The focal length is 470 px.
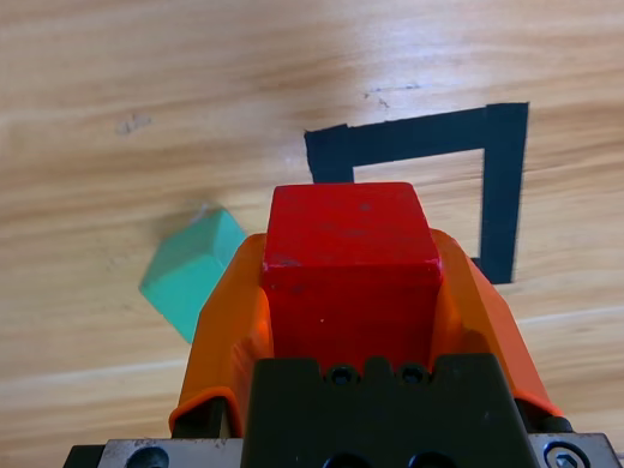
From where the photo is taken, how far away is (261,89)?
205 millimetres

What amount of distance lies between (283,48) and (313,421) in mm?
165

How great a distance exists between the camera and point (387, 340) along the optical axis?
4.63 inches

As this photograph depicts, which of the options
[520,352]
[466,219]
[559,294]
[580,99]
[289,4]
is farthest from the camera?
[559,294]

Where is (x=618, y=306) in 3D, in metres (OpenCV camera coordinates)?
(0.179, 0.042, 0.272)

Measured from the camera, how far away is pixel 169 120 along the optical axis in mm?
211

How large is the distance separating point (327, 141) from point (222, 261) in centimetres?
7.2

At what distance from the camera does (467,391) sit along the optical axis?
7.4cm

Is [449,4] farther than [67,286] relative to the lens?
No

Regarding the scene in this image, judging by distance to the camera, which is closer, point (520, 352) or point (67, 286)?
point (520, 352)

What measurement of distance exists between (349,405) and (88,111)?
190mm

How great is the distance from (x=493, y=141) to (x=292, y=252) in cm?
14.9

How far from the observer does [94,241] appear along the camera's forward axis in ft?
0.797

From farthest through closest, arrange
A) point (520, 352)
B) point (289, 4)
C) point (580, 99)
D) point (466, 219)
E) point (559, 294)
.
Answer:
point (559, 294), point (466, 219), point (580, 99), point (289, 4), point (520, 352)

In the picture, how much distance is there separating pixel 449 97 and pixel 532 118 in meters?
0.041

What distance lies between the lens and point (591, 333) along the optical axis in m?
0.282

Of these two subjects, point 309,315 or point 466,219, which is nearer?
point 309,315

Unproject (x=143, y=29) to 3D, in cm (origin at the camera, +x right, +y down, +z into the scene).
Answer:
(-6.9, -8.4, 19.2)

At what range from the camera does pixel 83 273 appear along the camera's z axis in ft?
0.828

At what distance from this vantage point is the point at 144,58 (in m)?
0.198

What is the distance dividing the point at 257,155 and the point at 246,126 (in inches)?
0.57

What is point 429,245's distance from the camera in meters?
0.110

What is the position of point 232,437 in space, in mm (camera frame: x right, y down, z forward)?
(-15, 39, 91)
